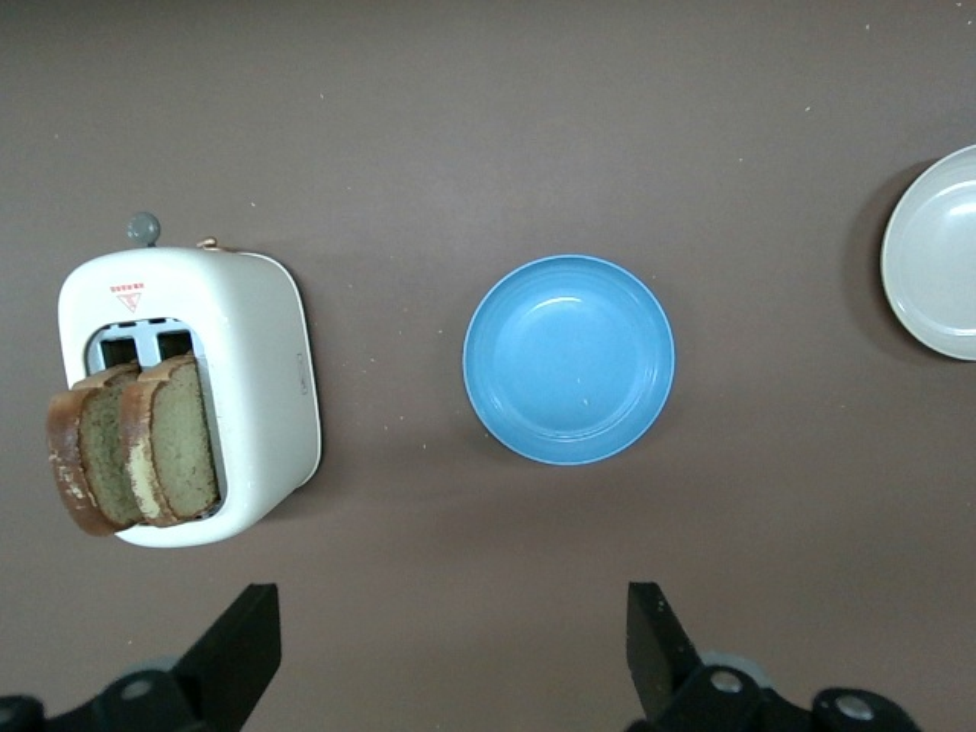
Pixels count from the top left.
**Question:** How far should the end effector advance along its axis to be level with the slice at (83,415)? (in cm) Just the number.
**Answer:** 20.5

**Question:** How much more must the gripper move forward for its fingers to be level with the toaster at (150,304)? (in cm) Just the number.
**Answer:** 26.0

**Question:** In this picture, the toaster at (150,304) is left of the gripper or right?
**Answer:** left

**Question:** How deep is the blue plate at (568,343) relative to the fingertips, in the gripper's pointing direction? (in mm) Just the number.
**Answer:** 410

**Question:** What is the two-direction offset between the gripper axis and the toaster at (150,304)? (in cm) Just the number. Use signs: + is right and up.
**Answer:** (-23.3, 8.8)

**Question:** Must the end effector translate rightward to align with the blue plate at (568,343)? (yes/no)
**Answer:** Yes

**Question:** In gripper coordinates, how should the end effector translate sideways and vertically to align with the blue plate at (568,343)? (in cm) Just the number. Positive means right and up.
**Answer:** (8.1, 5.4)

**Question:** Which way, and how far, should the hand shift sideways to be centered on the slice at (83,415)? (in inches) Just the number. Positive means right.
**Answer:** -9.7

